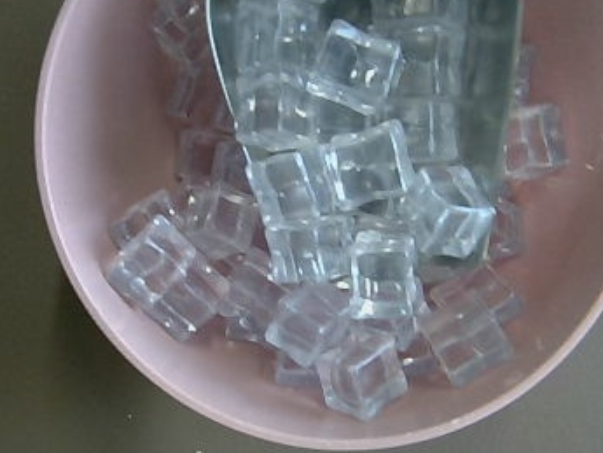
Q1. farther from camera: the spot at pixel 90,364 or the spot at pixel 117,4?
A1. the spot at pixel 90,364

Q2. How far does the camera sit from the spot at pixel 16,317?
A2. ~348 millimeters

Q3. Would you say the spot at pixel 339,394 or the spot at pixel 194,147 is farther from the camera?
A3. the spot at pixel 194,147

